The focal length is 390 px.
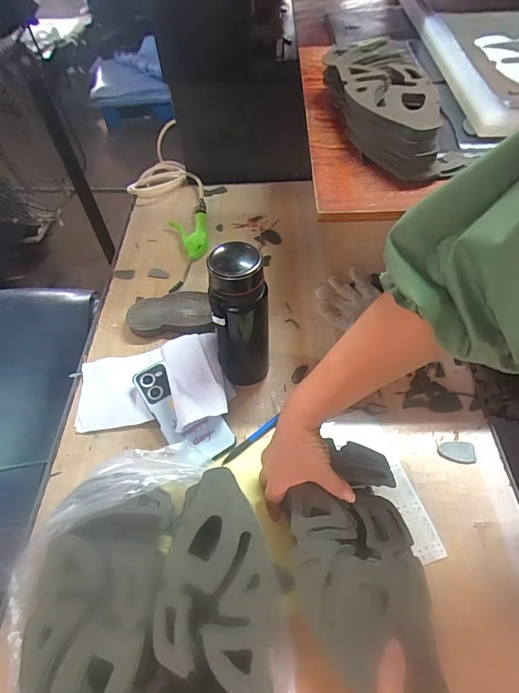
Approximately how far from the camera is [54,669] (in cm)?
35.9

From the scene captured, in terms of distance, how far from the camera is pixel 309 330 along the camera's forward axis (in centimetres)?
66.4

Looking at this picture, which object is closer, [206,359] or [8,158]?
[206,359]

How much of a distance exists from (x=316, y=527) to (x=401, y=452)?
0.184 meters

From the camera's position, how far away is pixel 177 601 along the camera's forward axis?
14.85 inches

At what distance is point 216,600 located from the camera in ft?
1.232

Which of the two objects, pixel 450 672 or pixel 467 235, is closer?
pixel 467 235

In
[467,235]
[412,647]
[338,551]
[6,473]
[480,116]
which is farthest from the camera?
[6,473]

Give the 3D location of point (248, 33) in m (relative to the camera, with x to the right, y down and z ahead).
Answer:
(-0.022, -0.634, 0.796)

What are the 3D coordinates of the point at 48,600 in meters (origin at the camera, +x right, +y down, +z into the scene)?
(-0.210, 0.254, 0.393)

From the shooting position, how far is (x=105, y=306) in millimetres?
704

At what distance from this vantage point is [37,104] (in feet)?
3.119

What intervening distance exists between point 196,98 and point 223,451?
77.9cm

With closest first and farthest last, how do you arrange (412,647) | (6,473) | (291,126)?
(412,647) → (6,473) → (291,126)

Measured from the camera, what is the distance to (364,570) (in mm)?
384

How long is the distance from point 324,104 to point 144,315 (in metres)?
0.435

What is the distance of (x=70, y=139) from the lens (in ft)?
3.453

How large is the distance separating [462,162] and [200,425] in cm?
46.5

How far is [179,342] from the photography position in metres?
0.547

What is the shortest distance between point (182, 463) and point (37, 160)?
1001mm

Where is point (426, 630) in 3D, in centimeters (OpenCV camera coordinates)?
(14.8, 25.1, 34.7)

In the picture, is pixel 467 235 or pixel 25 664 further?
pixel 25 664

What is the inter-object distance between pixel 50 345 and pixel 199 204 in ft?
1.598
